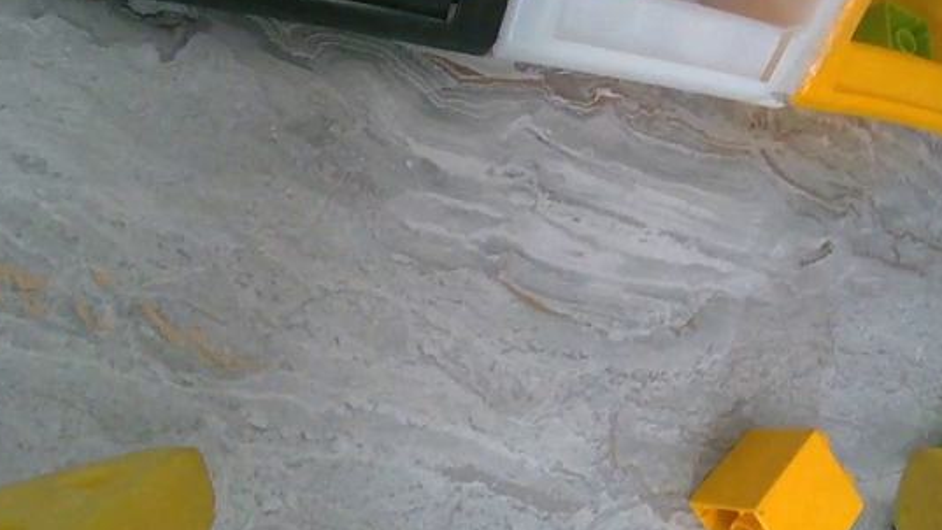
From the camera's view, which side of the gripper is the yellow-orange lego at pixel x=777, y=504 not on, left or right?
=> left
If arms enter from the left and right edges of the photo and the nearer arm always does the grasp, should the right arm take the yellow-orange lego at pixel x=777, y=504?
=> yes
